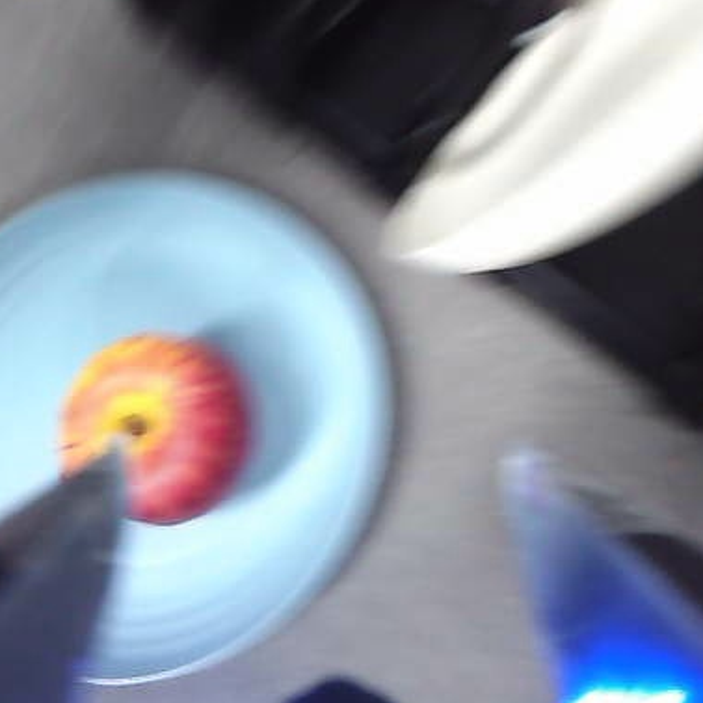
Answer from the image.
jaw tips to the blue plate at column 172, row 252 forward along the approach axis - 239 millimeters.
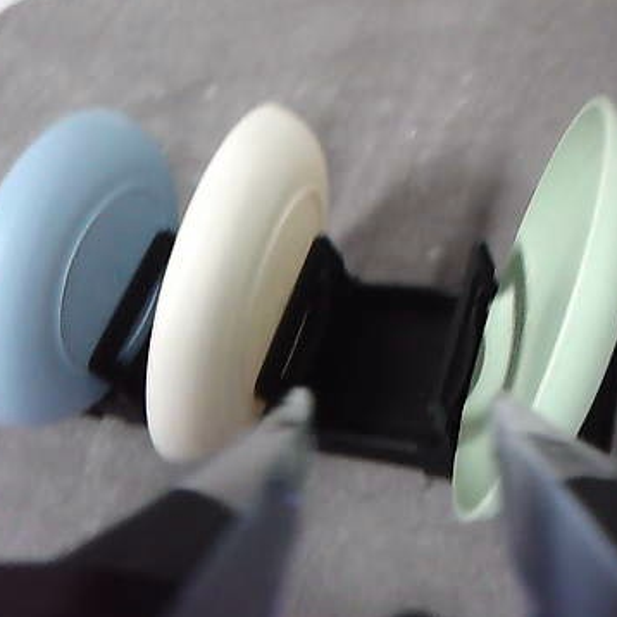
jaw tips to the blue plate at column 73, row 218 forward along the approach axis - 258 millimeters.
